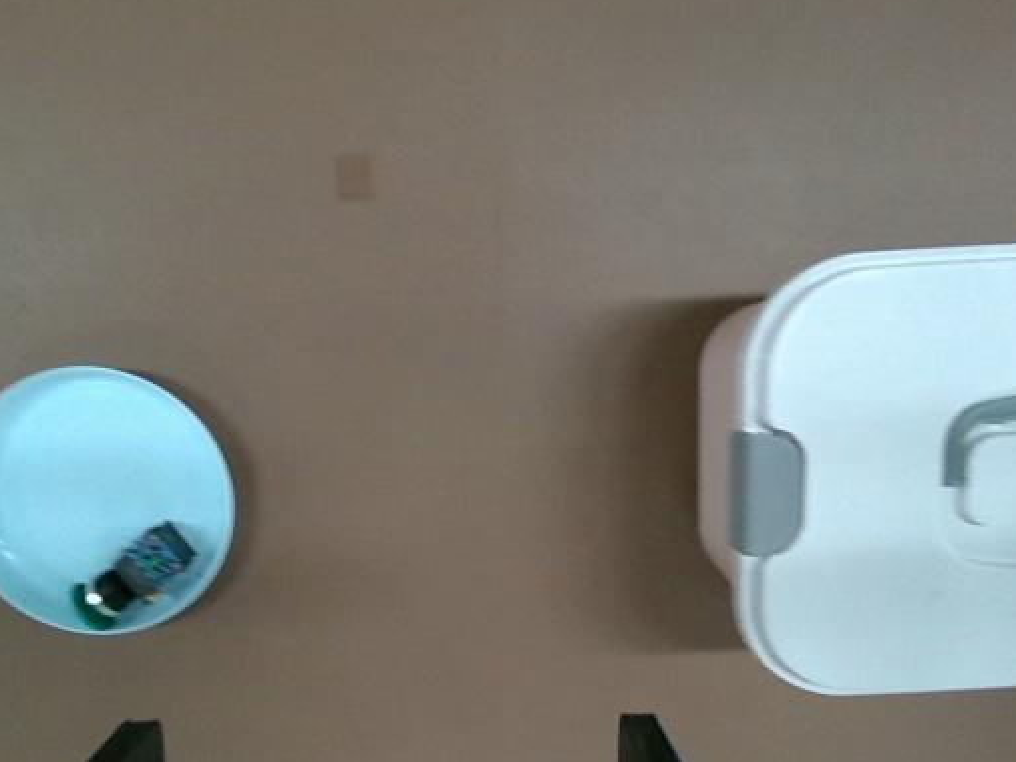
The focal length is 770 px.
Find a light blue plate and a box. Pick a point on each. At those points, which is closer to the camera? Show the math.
Light blue plate: pixel (52, 478), depth: about 52.9 cm
Box: pixel (915, 552), depth: about 40.4 cm
Depths: 40.4 < 52.9
Answer: box
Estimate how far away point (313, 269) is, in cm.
51.6
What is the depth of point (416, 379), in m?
0.530
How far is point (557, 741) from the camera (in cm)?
57.6
